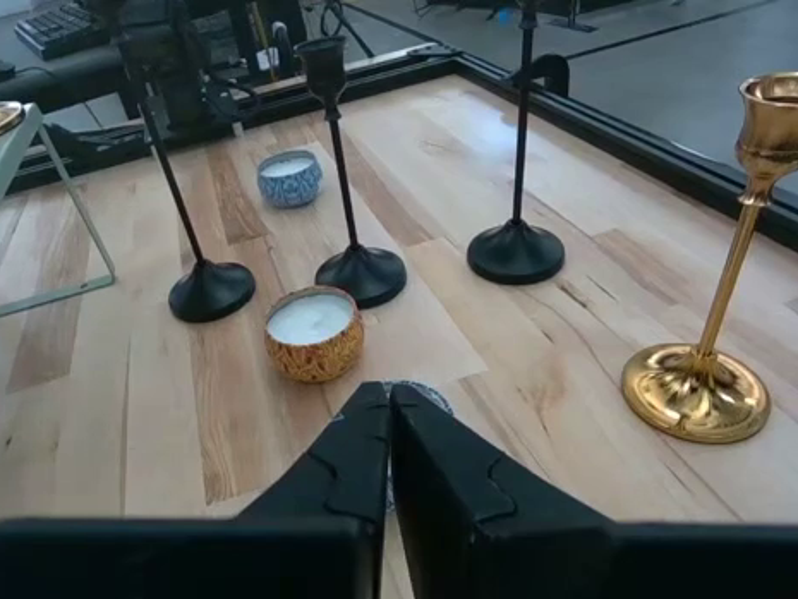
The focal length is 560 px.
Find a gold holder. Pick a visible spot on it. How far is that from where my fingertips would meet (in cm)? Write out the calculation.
Where the fingertips would meet: pixel (390, 406), depth ≈ 10.9 cm
Gold holder: pixel (699, 395), depth ≈ 27.1 cm
Forward = object depth − fingertip depth = 27.1 − 10.9 = 16.2 cm
Right of the fingertips ≈ 16.8 cm
Down from the fingertips ≈ 2.3 cm
Total distance = √(forward² + right² + down²) = √(16.2² + 16.8² + 2.3²) = 23.5 cm
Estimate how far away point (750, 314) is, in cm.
32.3
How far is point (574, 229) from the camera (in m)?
0.422
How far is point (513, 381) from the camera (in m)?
0.314
